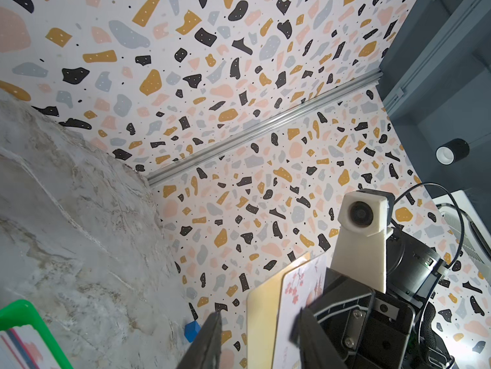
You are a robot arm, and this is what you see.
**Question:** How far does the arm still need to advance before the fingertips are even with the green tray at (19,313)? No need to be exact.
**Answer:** For the fingertips to be even with the green tray at (19,313), the arm must advance 8 centimetres.

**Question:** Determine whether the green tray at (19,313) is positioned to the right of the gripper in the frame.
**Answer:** No.

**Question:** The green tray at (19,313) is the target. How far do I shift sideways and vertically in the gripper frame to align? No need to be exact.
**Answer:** The sideways and vertical offset from the gripper's axis to the green tray at (19,313) is 22 centimetres left and 9 centimetres down.

